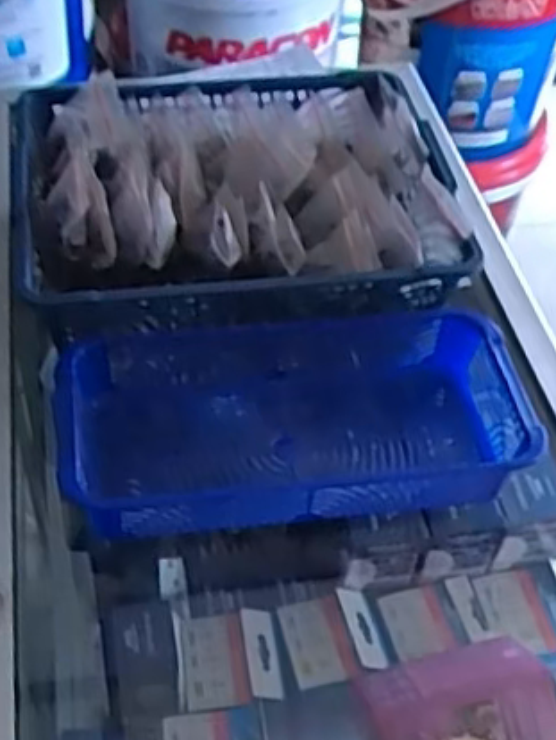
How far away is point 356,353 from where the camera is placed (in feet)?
2.111

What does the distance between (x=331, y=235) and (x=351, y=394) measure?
0.352ft

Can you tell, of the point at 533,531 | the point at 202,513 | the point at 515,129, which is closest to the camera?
the point at 202,513

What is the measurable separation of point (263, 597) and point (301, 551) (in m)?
0.083

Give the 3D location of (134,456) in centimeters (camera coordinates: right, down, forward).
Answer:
(-9.4, 5.7, 65.4)

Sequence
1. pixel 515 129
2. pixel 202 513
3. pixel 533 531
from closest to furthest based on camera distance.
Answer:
pixel 202 513 < pixel 533 531 < pixel 515 129

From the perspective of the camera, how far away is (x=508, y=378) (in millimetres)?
600

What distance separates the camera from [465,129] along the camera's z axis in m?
1.356

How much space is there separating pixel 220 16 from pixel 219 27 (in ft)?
0.039

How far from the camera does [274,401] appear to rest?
0.659 meters

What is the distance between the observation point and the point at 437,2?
117.9 centimetres

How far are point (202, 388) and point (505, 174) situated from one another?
2.942 ft

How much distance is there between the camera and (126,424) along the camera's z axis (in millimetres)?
651

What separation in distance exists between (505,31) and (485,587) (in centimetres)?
77.5

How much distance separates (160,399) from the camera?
649 mm

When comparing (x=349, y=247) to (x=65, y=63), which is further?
(x=65, y=63)

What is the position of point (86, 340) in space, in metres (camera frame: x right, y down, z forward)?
(-0.117, -0.018, 0.607)

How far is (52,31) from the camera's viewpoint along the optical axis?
109.7 centimetres

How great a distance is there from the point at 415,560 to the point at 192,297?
228mm

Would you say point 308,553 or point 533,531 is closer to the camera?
point 308,553

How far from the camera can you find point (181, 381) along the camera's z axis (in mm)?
642

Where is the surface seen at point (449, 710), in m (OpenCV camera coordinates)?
(0.099, 0.197, 0.594)

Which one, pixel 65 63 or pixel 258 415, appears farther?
pixel 65 63
